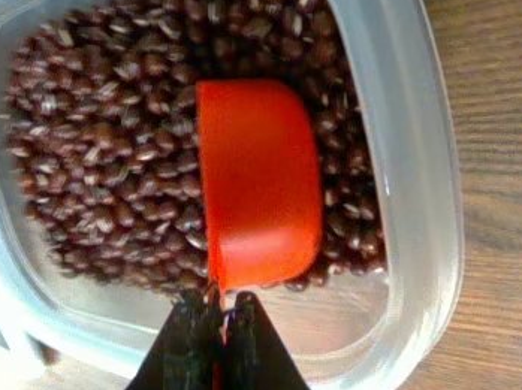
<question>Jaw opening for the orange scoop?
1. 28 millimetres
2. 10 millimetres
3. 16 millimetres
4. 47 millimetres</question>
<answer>1</answer>
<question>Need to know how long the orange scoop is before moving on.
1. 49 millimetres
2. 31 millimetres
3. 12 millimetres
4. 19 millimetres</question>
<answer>1</answer>
